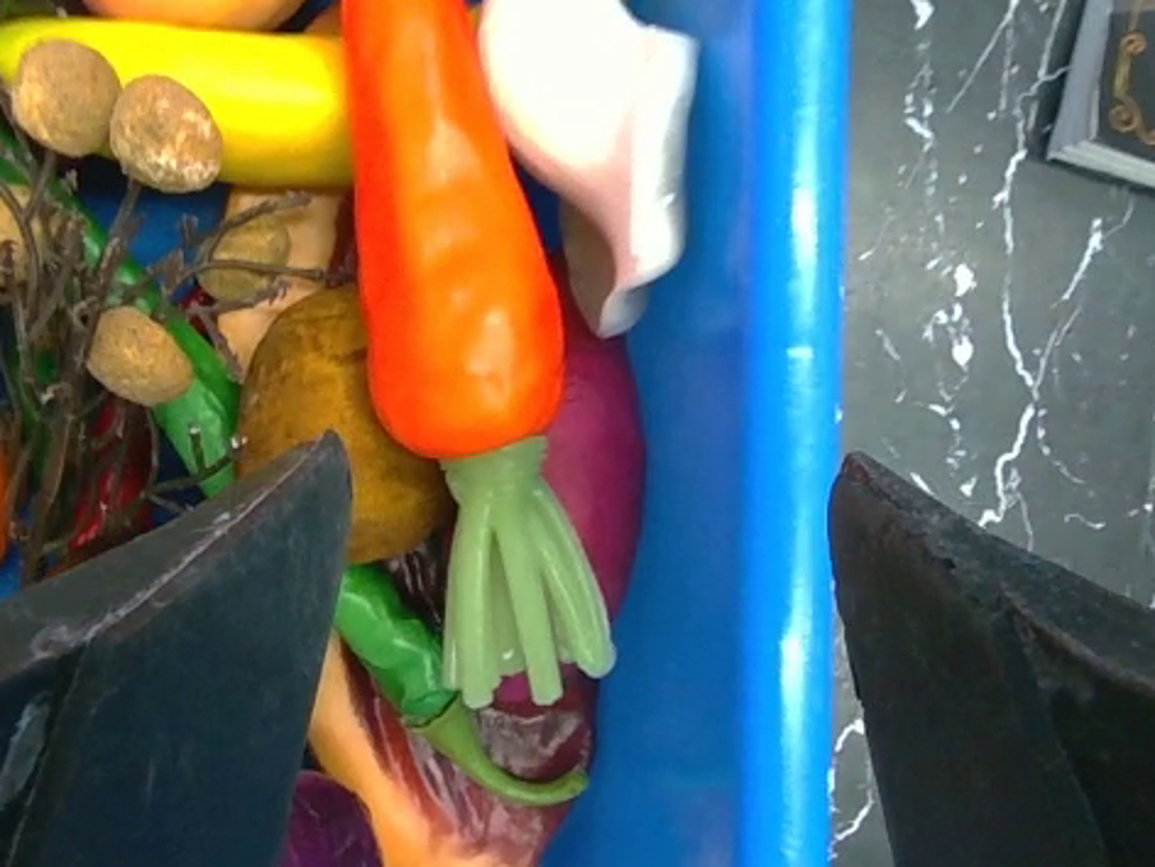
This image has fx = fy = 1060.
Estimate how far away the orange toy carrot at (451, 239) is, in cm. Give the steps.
Actual size ≈ 3.6 cm
Edge pixels: (357, 254), (534, 227)
Size in the image = sqrt((534 - 357)^2 + (254 - 227)^2) = 179 px
Depth = focal length * actual size / size in the image = 1060 * 3.6 / 179 = 21.3 cm
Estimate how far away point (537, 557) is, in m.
0.214
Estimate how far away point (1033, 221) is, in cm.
32.5
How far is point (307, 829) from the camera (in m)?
0.237
